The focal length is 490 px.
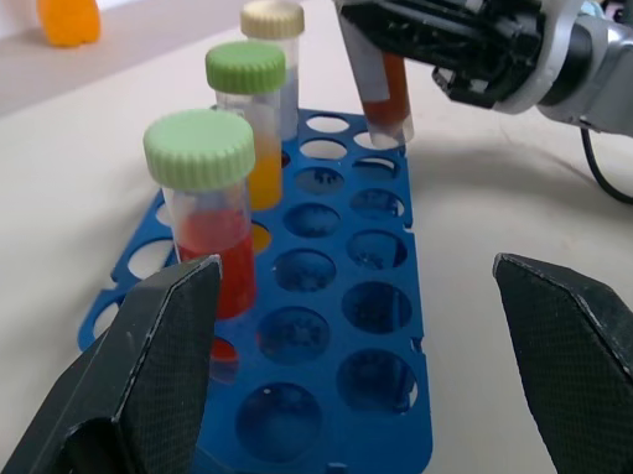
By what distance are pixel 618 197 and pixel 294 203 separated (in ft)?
0.722

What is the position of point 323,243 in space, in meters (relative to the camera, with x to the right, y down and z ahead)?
(0.003, 0.003, 0.209)

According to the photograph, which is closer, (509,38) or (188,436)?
(188,436)

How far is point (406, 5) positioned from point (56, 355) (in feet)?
0.796

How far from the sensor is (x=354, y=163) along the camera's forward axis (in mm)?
259

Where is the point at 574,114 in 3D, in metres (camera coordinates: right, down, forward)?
(0.162, -0.077, 0.303)

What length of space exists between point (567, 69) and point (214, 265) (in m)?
0.260

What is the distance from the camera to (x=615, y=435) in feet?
0.211

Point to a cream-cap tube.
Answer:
[290,89]

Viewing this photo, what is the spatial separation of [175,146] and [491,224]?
21.8cm

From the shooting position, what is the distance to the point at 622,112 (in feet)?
0.949

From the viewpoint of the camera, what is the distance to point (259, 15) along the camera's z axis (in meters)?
0.248

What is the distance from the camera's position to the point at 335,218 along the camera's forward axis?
0.228 meters

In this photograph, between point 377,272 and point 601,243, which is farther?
point 601,243

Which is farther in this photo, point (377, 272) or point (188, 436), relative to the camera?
point (377, 272)

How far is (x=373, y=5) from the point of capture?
0.786 feet

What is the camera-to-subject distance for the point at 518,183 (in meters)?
0.330

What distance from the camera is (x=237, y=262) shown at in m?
0.166
